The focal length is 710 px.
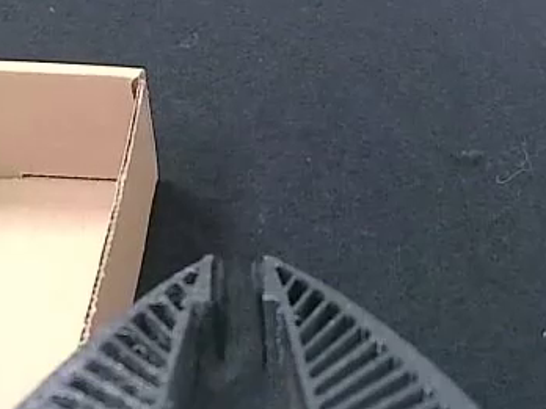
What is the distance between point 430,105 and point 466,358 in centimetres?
12.3

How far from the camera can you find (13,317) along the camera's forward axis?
0.789 feet

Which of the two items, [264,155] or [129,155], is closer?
[129,155]

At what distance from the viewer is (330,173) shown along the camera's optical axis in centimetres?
28.4

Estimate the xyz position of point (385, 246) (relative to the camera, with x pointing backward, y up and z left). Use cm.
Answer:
(-26.0, -1.5, -4.1)

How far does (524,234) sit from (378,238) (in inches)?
2.14

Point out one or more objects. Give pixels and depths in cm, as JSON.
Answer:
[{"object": "cardboard box", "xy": [118, 218], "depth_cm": 20.0}]

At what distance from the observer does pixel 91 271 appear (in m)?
0.251

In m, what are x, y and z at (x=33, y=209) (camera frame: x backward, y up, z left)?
(-0.270, -0.002, 0.090)

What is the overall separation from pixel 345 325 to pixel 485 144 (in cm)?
19.7

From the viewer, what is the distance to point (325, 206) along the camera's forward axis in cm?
27.3

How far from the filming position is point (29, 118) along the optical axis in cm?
25.3

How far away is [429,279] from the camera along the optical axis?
250 millimetres

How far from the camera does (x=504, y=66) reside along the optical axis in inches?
12.87

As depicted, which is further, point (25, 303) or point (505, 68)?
point (505, 68)

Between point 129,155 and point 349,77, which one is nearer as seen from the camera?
point 129,155

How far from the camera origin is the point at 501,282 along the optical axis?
0.817 feet
